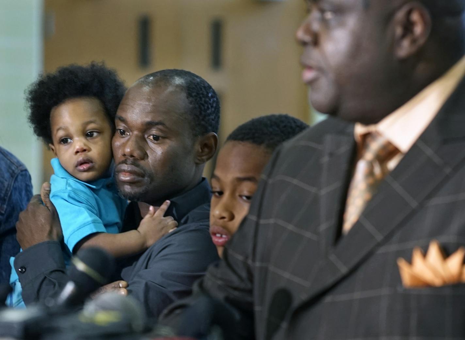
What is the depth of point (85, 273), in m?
3.597
